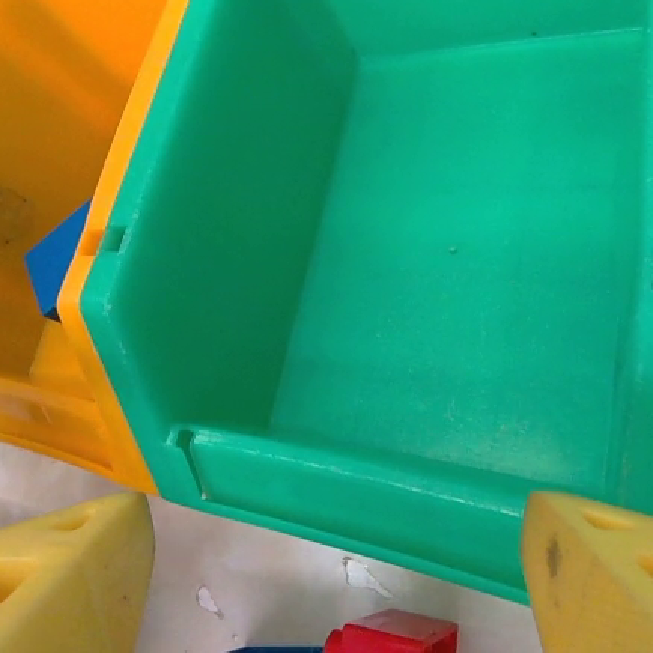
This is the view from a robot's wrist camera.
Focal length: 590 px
Question: Is the orange bin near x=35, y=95 sitting left or right of the fingertips?
[a] left
[b] right
Answer: [a] left

Question: Tell me the along-axis distance from the gripper's tips to the orange bin.
[a] 0.065m
[b] 0.306m
[c] 0.183m
[d] 0.109m
Answer: [c] 0.183m

Question: Looking through the gripper camera, what's the vertical distance between the gripper's aim line and the orange bin?
[a] 0.043m up
[b] 0.043m down
Answer: [a] 0.043m up

